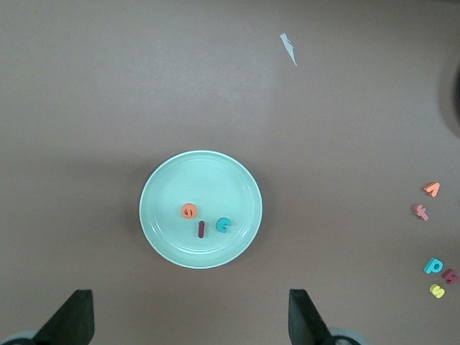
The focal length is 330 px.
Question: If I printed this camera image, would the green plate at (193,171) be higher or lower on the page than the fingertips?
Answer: Higher.

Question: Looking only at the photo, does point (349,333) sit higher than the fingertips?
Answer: Nope.

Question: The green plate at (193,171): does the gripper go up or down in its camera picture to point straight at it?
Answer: Go up.

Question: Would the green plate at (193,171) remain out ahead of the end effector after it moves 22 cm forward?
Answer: Yep.

